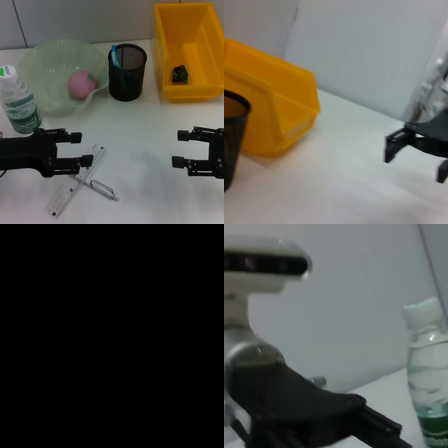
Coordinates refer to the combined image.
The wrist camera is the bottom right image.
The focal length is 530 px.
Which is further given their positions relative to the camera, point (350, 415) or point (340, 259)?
point (340, 259)

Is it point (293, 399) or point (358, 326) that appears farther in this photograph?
point (358, 326)

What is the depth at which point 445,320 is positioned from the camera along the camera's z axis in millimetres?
958

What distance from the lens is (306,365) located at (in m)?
0.91

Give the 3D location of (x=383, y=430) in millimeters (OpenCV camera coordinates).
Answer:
(32, 64, 356)

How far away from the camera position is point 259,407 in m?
0.36

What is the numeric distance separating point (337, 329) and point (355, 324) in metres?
0.03

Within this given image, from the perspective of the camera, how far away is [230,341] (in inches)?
16.30

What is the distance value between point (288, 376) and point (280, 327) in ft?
1.66

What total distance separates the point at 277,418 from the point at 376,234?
62.2 cm

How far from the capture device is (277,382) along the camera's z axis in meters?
0.38

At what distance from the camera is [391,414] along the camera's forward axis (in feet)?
2.42

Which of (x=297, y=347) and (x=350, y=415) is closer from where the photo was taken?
(x=350, y=415)

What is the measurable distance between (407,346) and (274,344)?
0.778 ft

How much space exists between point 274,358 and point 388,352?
0.55 m

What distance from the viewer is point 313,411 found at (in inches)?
13.86

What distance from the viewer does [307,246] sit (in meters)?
0.89

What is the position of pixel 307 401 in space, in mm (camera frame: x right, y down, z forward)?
(-19, 45, 364)

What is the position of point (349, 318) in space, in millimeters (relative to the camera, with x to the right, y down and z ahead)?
(23, -31, 920)

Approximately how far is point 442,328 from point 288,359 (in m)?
0.48

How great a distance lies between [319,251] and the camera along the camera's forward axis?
894mm
